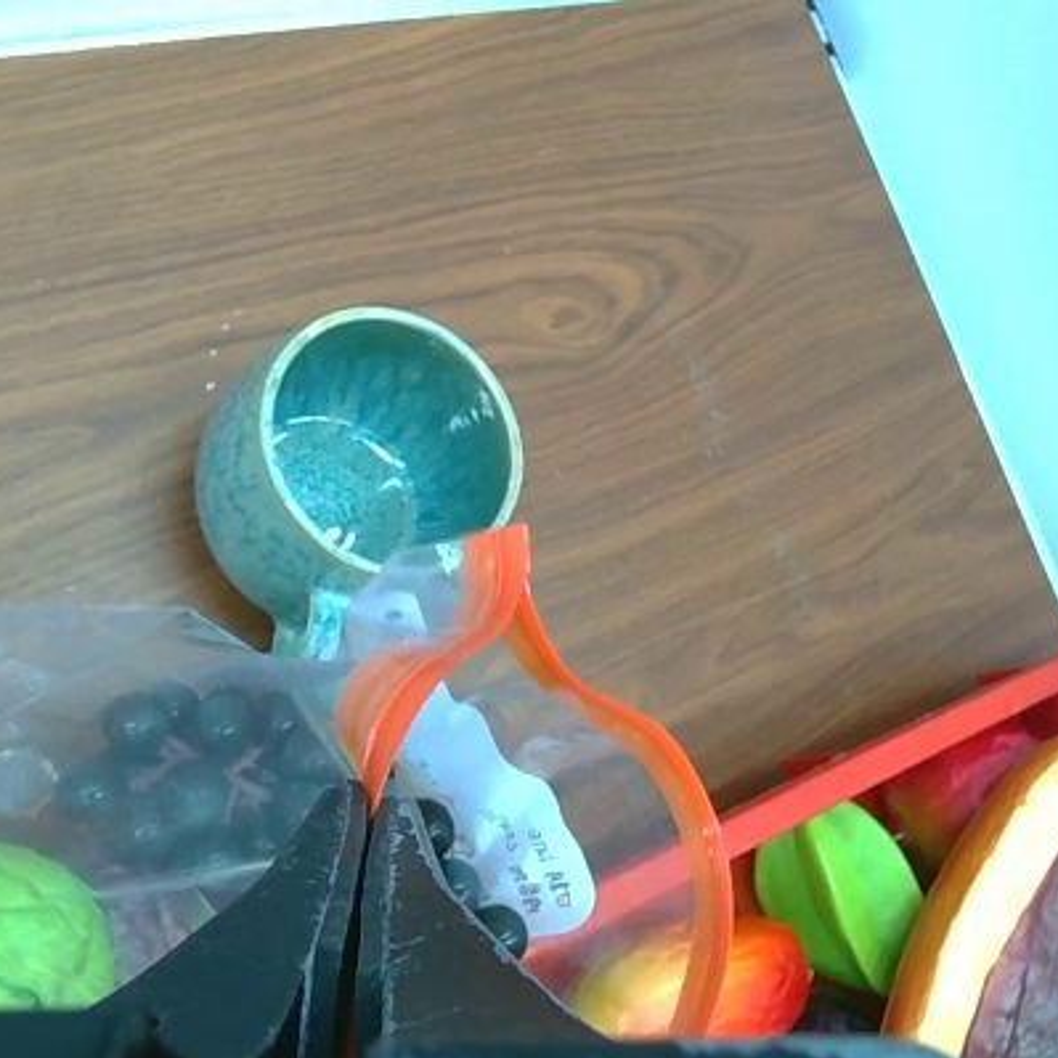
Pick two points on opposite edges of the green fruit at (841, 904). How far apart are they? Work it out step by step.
Actual size ≈ 5.5 cm
Edges: (801, 940), (903, 851)
Size in the image = √((903 - 801)² + (940 - 851)²) = 135 px
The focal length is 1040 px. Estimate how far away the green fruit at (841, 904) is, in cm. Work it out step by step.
Distance = focal length · actual size / size in the image = 1040 · 5.5 / 135 = 42.4 cm
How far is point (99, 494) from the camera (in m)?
0.38
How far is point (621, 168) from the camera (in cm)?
51.0
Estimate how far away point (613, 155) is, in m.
0.51
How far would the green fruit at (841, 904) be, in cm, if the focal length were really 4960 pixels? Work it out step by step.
Distance = focal length · actual size / size in the image = 4960 · 5.5 / 135 = 202.1 cm
